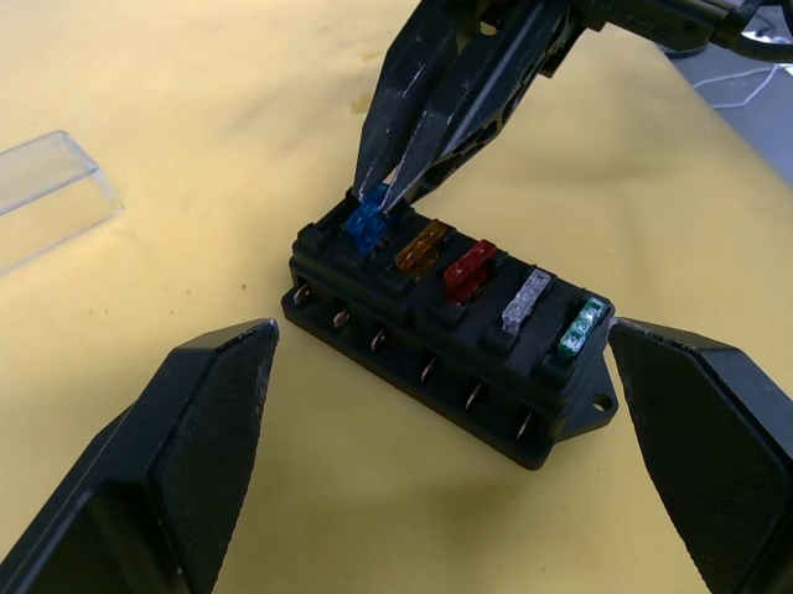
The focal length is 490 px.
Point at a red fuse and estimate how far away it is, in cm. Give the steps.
Position in the image: (466, 275)
Edge pixels: (443, 295), (496, 250)
Size in pixels = √((496 − 443)² + (295 − 250)²) = 70 px
Physical size ≈ 2.0 cm
Distance from the camera = focal length × physical size ÷ size in pixels = 490 × 2.0 ÷ 70 = 14.0 cm
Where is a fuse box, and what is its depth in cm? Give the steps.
Position in the image: (466, 327)
Edge pixels: (310, 224), (614, 413)
Size in pixels = √((614 − 310)² + (413 − 224)²) = 358 px
Physical size ≈ 10.3 cm
Distance from the camera = focal length × physical size ÷ size in pixels = 490 × 10.3 ÷ 358 = 14.1 cm
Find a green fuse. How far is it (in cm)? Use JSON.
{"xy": [592, 309], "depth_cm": 12.4}
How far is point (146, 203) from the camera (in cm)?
19.6
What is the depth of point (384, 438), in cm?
14.2
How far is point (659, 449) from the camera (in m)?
0.08
